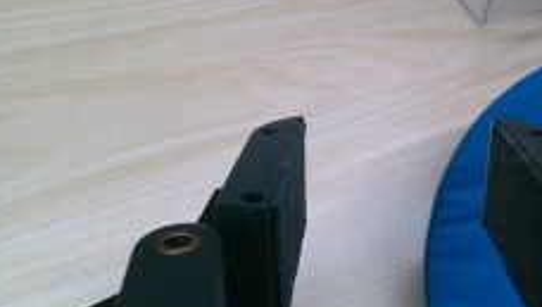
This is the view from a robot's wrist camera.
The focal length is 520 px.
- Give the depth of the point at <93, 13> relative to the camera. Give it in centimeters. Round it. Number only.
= 23
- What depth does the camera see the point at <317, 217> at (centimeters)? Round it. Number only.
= 17
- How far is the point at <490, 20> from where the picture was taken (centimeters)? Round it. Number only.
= 22
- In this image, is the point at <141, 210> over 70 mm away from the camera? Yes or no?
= yes
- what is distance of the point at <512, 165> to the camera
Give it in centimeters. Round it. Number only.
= 9
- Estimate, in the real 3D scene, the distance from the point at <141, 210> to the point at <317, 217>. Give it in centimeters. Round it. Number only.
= 6
